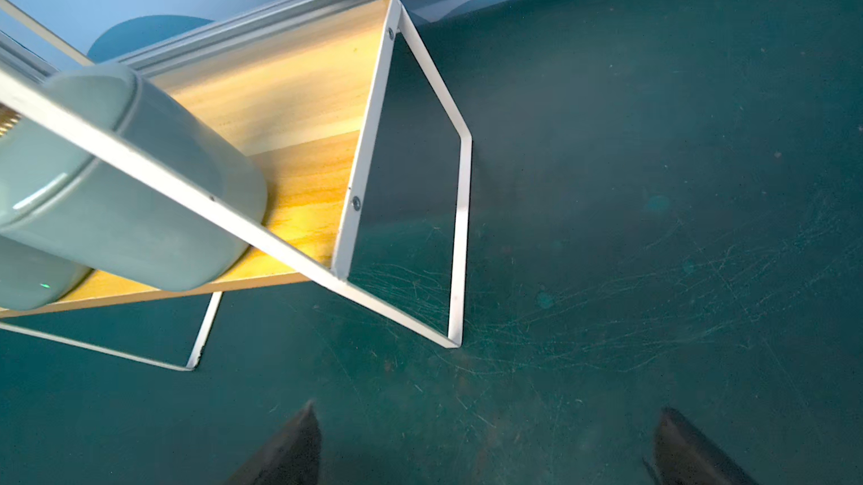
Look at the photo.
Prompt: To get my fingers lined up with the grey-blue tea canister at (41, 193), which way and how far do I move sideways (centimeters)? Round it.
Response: About 16 cm to the left.

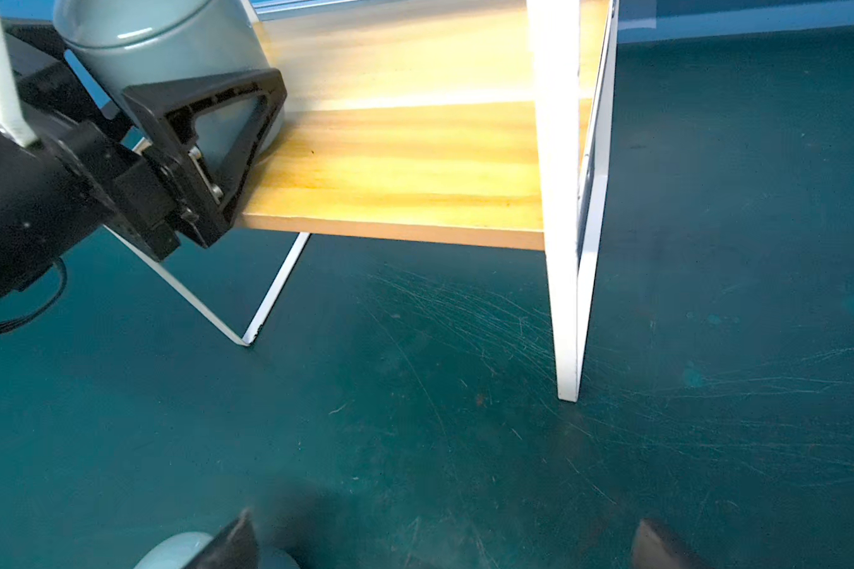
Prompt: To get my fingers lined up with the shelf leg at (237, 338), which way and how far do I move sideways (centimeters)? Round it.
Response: About 19 cm to the left.

